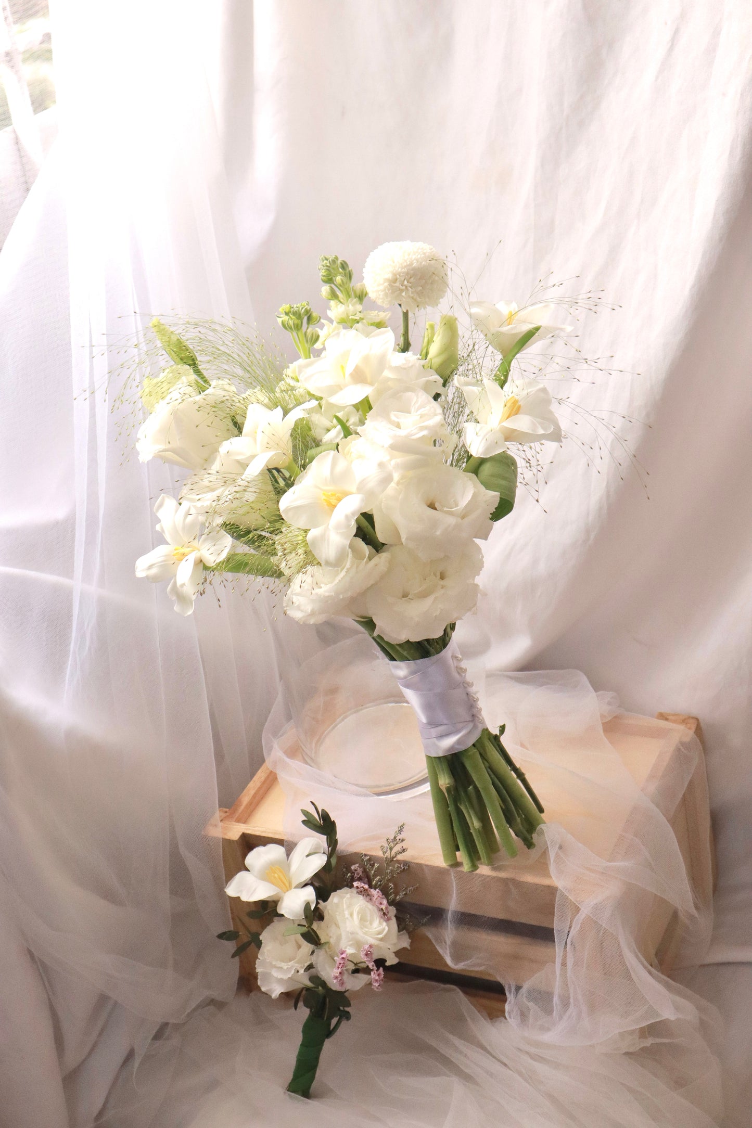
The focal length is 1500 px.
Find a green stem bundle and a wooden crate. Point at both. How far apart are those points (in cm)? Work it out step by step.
Green stem bundle: pixel (473, 784), depth ≈ 100.6 cm
Wooden crate: pixel (504, 889), depth ≈ 102.6 cm
Gap in the image plane ≈ 7.8 cm
Depth gap = 102.6 - 100.6 = 2.0 cm
Distance = √(gap in the image plane² + depth gap²) = √(7.8² + 2.0²) = 8.1 cm
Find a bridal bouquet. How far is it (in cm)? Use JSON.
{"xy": [367, 491], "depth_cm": 82.7}
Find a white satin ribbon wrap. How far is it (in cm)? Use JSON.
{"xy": [441, 701], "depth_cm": 98.0}
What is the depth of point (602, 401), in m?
1.136
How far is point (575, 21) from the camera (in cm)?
105.3
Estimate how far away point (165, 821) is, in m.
1.109
